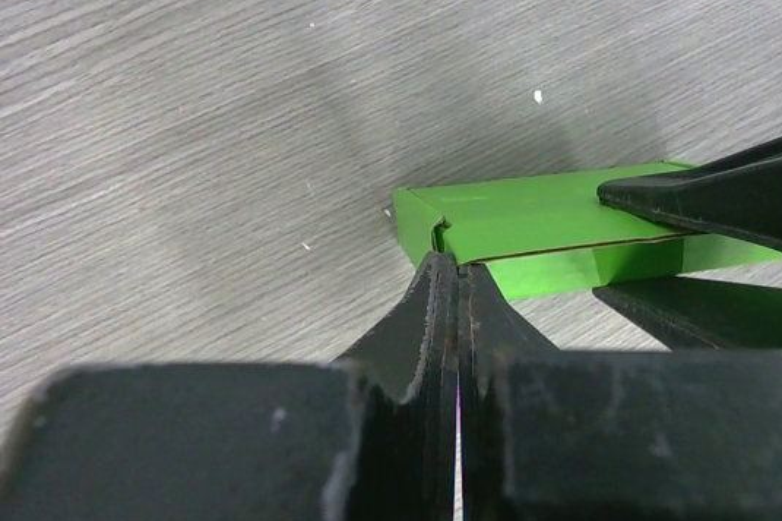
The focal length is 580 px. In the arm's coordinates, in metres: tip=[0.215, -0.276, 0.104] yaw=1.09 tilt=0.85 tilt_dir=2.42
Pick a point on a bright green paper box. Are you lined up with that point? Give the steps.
Bright green paper box: pixel (541, 231)
Spot straight below the gripper: (417, 246)
Offset right in the picture ≈ 0.027 m
Offset up in the picture ≈ 0.009 m
Picture right, in the arm's axes = (cos(yaw), sin(yaw)) = (cos(1.09), sin(1.09)) = (0.462, 0.887)
Picture up, in the arm's axes = (-sin(yaw), cos(yaw)) = (-0.887, 0.462)
Move = offset right · picture right + offset up · picture up = 0.027 · (0.462, 0.887) + 0.009 · (-0.887, 0.462) = (0.004, 0.028) m
Goal = tip + move = (0.215, -0.276) + (0.004, 0.028) = (0.219, -0.248) m
Distance to move = √(0.004² + 0.028²) = 0.028 m
Lined up (within 0.02 m)? 0.028 ≥ 0.02, so no
